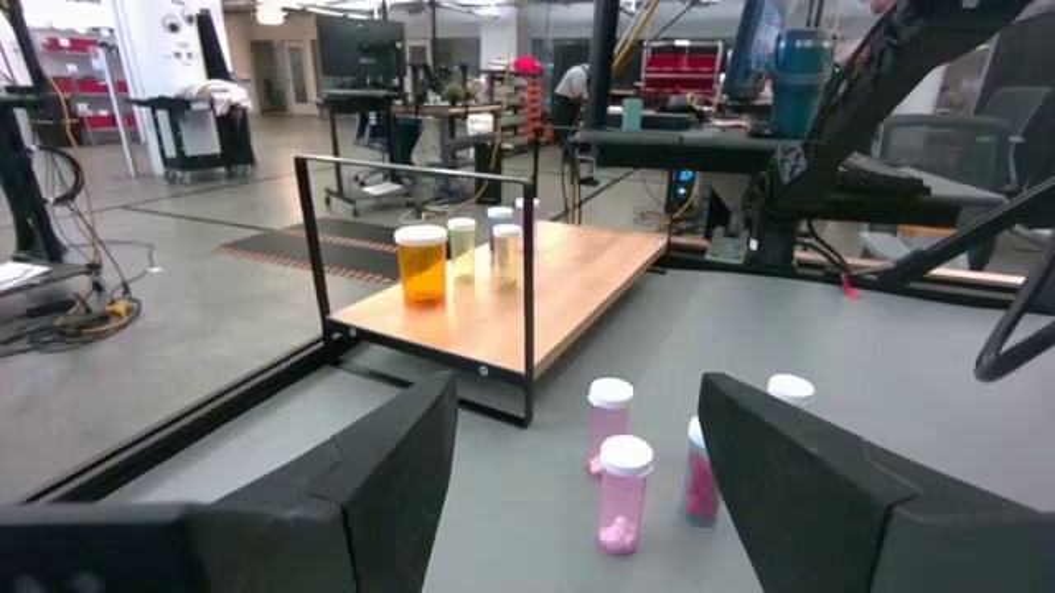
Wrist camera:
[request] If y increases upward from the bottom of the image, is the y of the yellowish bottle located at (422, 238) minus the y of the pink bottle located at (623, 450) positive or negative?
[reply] Positive
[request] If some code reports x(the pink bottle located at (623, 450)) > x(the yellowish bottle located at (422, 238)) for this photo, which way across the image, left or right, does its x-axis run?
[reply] Right
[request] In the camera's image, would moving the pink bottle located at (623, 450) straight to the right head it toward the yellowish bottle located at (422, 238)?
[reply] No
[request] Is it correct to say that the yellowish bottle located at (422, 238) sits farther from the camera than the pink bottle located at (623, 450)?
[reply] Yes
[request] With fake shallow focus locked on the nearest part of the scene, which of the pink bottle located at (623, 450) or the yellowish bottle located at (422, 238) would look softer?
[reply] The yellowish bottle
